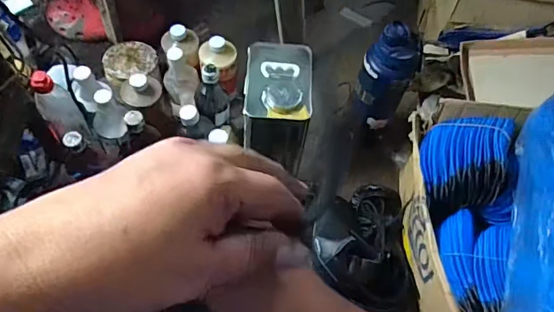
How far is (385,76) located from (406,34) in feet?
0.292

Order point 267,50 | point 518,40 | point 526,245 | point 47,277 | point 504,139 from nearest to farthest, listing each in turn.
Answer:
point 47,277 < point 526,245 < point 504,139 < point 267,50 < point 518,40

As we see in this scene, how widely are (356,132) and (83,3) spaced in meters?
0.684

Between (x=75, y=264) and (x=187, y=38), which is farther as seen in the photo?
(x=187, y=38)

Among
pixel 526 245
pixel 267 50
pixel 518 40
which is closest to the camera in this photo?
pixel 526 245

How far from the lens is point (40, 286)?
0.164 meters

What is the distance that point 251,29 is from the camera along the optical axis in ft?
3.837

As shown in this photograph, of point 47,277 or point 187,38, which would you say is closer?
point 47,277

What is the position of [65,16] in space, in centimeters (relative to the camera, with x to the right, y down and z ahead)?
(-47.1, -31.1, 104.4)

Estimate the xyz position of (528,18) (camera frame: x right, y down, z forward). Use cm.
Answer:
(46.5, -25.4, 86.5)

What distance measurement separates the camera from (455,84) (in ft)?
2.810

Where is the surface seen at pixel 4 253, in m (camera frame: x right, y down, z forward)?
(-0.097, 0.035, 0.166)

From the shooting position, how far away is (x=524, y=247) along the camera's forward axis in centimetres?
58.1

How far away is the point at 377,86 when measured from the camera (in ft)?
2.687

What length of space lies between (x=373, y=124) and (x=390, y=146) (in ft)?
0.302

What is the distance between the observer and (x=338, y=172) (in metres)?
0.936

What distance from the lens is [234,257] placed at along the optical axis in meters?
0.209

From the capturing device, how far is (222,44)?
903mm

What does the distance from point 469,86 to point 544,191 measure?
0.317 metres

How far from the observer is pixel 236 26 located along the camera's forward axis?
1.161m

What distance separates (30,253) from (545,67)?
93.1 cm

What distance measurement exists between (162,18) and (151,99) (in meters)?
0.350

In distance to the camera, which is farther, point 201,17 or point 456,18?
point 201,17
